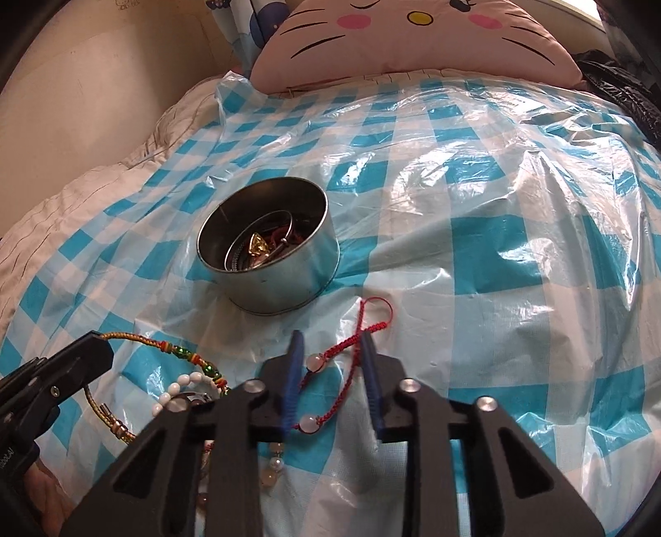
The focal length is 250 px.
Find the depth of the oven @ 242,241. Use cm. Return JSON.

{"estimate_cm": null}

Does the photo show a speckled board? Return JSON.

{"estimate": false}

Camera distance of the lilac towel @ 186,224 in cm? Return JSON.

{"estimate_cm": null}

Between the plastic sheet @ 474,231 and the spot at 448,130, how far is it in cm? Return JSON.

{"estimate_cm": 21.8}

